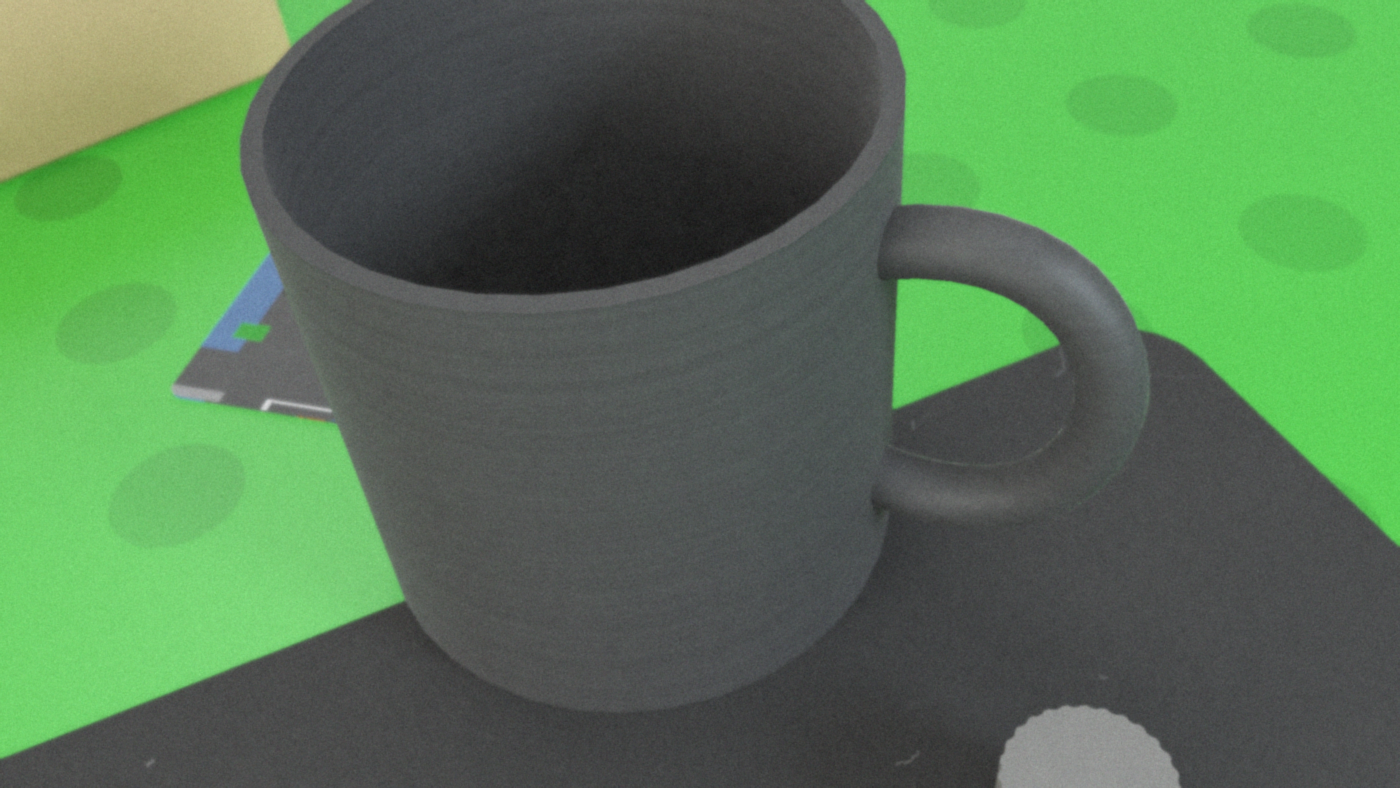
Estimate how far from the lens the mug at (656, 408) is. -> about 166 millimeters
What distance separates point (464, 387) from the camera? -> about 164 millimeters
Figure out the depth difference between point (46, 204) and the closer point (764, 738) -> about 112 millimeters
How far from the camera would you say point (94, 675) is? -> about 227 millimeters
